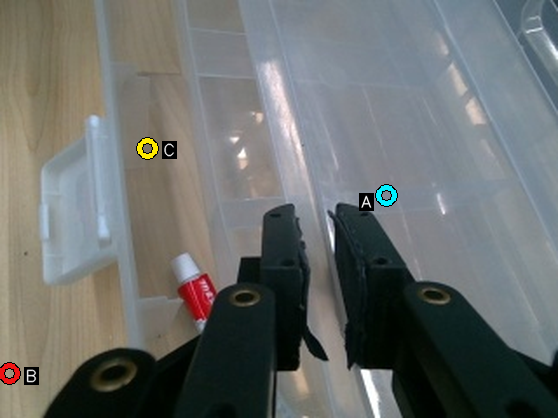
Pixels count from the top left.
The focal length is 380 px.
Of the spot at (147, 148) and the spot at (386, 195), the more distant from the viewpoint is the spot at (147, 148).
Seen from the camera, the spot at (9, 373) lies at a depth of 0.205 meters.
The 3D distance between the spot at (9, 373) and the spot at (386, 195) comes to 0.229 meters.
